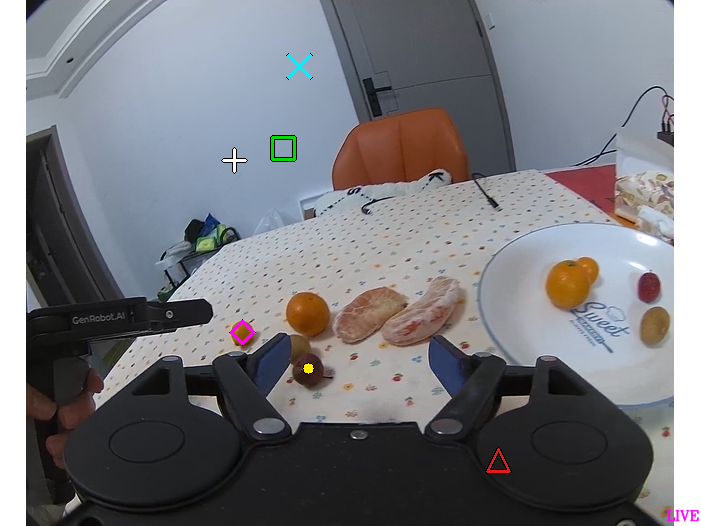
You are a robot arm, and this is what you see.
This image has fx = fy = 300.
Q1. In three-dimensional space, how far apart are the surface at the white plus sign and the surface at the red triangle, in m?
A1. 2.01 meters

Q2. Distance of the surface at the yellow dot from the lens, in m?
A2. 0.22 meters

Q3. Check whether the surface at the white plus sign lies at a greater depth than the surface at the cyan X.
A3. yes

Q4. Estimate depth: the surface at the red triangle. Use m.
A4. 0.04 meters

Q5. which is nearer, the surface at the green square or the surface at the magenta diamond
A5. the surface at the magenta diamond

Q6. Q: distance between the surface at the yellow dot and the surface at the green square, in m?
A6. 1.73 meters

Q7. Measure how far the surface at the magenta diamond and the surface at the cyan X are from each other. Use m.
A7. 1.71 meters

